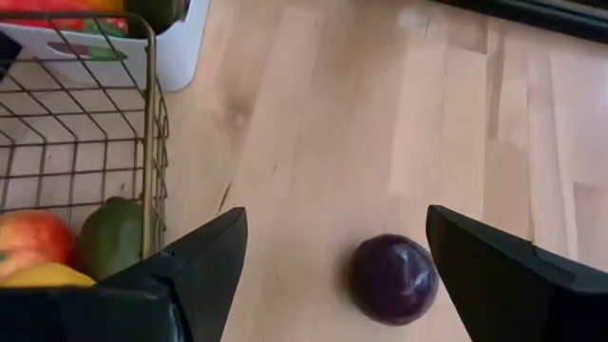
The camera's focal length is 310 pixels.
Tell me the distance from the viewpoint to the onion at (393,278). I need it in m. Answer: I'd estimate 0.216 m.
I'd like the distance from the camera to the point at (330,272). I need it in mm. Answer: Around 261 mm.
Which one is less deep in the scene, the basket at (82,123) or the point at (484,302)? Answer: The point at (484,302) is in front.
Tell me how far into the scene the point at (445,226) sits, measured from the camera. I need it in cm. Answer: The depth is 9.3 cm.
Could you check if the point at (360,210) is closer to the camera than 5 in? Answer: no
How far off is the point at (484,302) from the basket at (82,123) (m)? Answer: I get 0.328 m.
